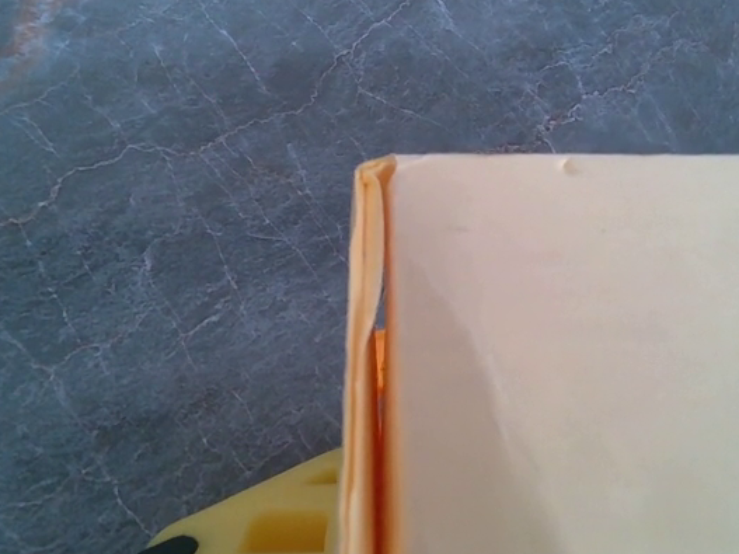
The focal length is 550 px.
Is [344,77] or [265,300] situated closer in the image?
[265,300]

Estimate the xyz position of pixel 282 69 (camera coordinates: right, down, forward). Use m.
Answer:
(-0.025, -0.060, 0.158)

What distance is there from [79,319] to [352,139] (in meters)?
0.087

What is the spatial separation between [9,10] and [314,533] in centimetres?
13.8

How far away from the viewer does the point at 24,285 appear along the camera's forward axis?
116mm

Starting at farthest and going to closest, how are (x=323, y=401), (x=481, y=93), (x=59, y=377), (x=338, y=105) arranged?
(x=481, y=93), (x=338, y=105), (x=323, y=401), (x=59, y=377)

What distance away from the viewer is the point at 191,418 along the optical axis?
12.3 cm

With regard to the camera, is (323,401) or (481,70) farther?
(481,70)

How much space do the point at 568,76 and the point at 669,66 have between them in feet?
0.222

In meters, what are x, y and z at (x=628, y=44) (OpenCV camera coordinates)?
(0.112, -0.101, 0.234)

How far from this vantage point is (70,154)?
0.128 m

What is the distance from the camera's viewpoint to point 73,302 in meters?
0.119

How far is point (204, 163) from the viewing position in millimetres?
140

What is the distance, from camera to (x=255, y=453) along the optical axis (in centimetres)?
12.6

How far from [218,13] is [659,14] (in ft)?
0.683

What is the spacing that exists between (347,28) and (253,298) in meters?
0.093

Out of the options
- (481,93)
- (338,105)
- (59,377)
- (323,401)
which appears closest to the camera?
(59,377)

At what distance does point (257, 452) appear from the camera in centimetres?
12.6

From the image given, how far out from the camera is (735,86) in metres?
0.262

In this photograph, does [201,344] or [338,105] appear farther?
[338,105]

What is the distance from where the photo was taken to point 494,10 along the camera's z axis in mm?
204

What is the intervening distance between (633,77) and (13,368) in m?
0.240

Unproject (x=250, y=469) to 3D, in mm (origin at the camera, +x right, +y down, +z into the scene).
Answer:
(-27, 43, 125)
